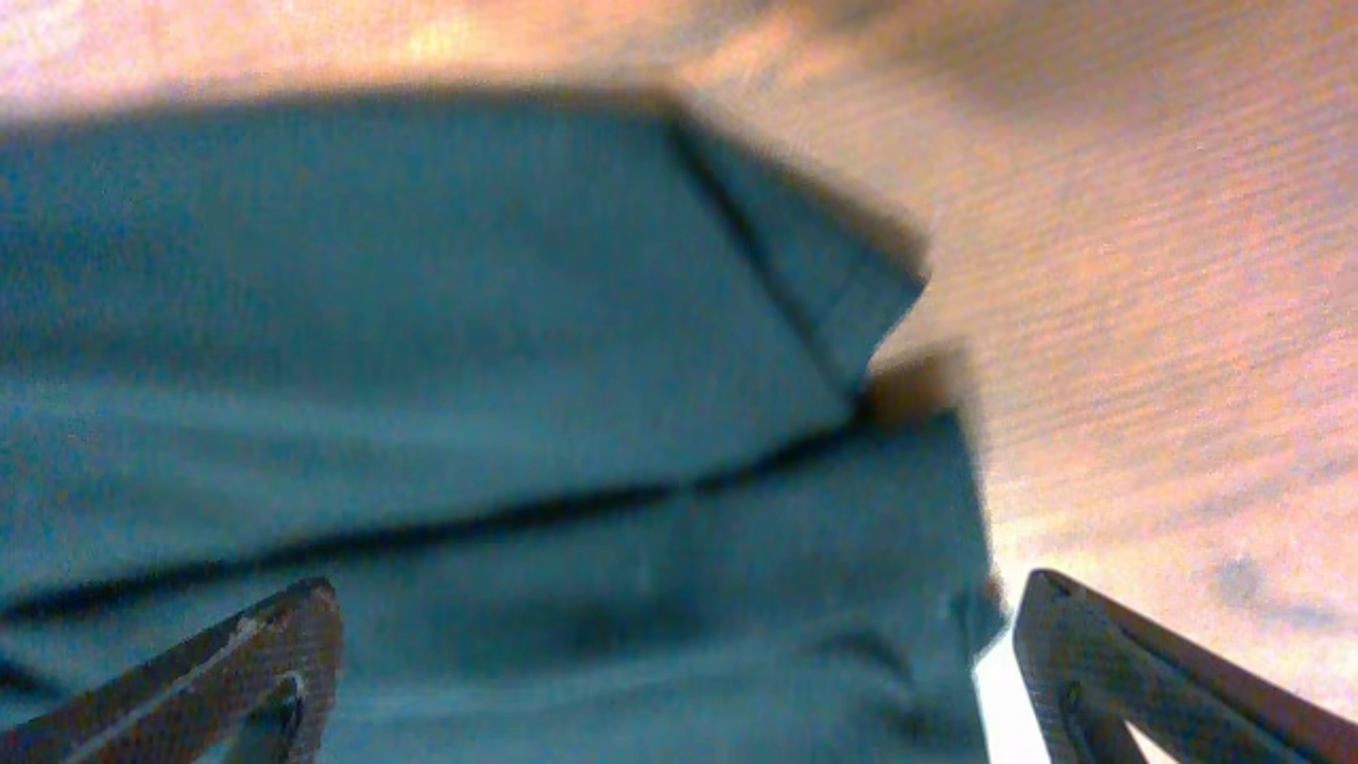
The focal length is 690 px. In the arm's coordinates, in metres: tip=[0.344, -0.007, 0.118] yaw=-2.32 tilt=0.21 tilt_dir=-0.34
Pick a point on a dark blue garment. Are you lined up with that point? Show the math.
Dark blue garment: pixel (436, 346)
Where the gripper would land: (709, 396)
Error right in the picture: about -0.089 m
Error up in the picture: about 0.014 m
Picture right, in the arm's axes = (cos(yaw), sin(yaw)) = (cos(-2.32), sin(-2.32)) = (-0.681, -0.732)
Picture up, in the arm's axes = (-sin(yaw), cos(yaw)) = (0.732, -0.681)
Move = error right * picture right + error up * picture up = -0.089 * (-0.681, -0.732) + 0.014 * (0.732, -0.681) = (0.071, 0.056) m
New position = tip + move = (0.344, -0.007) + (0.071, 0.056) = (0.415, 0.049) m
Length of the move = sqrt(0.071^2 + 0.056^2) = 0.090 m
Lined up (within 0.02 m)? 0.090 >= 0.02, so no
